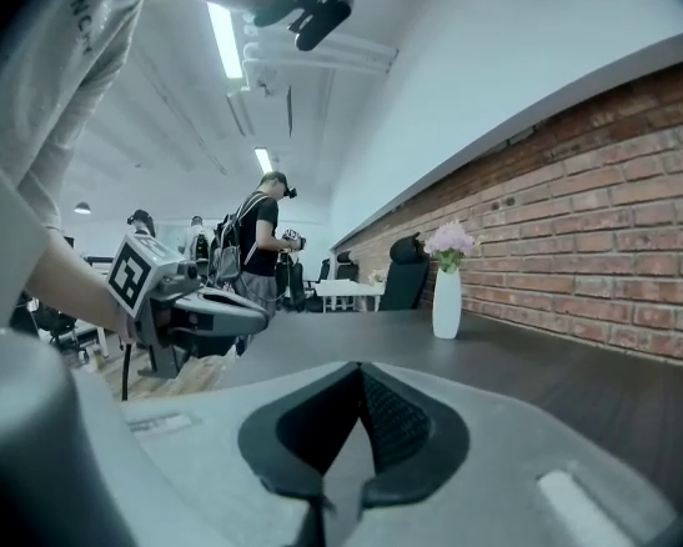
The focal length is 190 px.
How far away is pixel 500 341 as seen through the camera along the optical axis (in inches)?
15.17

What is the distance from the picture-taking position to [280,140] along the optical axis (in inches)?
100.82

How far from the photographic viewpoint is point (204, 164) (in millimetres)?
3795

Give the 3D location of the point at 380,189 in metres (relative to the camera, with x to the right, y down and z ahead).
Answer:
(0.321, -0.720, 1.488)

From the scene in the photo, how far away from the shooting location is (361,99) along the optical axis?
76.54 inches

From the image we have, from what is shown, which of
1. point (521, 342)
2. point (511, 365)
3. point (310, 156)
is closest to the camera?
point (511, 365)

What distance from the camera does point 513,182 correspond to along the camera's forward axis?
0.489 m

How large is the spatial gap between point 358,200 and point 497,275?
1838 mm

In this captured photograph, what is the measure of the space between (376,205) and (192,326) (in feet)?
5.284

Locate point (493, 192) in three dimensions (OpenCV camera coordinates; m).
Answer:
(0.617, -0.330, 0.586)

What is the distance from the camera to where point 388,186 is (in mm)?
1310

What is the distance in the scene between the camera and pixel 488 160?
585mm

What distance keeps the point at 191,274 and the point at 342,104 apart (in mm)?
2995

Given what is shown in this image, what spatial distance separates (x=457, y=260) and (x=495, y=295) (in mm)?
374

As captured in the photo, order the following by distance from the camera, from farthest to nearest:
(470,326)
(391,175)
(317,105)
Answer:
(317,105), (391,175), (470,326)

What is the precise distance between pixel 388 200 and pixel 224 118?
3.411 meters

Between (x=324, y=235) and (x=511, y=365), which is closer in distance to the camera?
(x=511, y=365)

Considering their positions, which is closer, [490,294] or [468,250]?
[468,250]

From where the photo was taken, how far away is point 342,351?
416mm

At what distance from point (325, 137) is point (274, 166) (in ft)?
4.509

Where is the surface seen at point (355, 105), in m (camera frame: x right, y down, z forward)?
(0.139, -2.331, 2.068)

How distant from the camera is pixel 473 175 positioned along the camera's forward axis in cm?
67.9

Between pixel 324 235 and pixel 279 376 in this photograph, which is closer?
pixel 279 376
